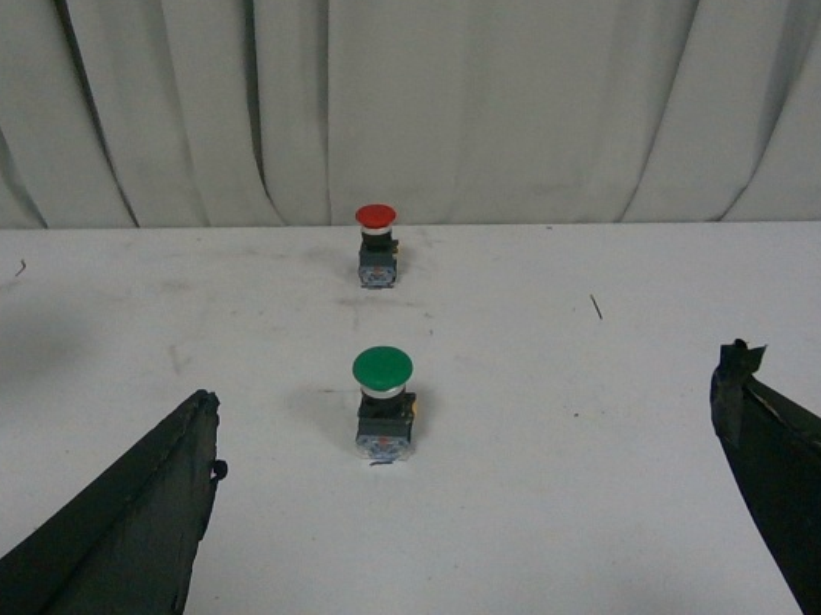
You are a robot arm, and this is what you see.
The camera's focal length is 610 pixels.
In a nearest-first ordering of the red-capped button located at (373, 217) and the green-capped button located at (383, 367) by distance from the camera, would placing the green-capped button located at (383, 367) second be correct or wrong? Wrong
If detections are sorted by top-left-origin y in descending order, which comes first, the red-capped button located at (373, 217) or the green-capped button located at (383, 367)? The green-capped button
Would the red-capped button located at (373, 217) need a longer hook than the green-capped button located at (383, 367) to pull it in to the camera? Yes
